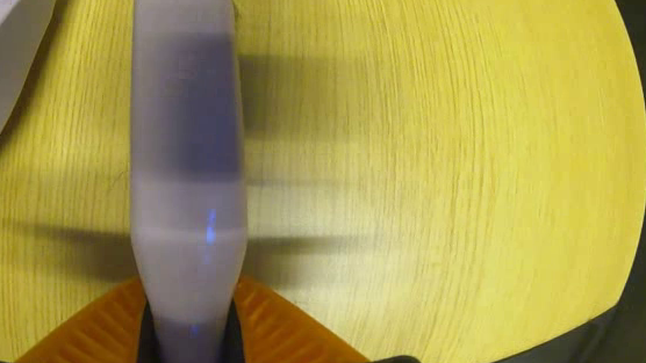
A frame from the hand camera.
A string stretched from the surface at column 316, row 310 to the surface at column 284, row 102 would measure 0.10 m.
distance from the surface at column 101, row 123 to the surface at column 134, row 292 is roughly 0.08 m
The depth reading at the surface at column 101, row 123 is 0.13 m.
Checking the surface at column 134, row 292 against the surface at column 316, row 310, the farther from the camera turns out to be the surface at column 316, row 310.
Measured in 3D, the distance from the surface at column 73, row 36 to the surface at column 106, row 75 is 0.03 m.
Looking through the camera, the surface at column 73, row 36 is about 0.13 m away.
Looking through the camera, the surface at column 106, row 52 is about 0.13 m away.
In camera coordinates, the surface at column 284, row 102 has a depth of 0.15 m.
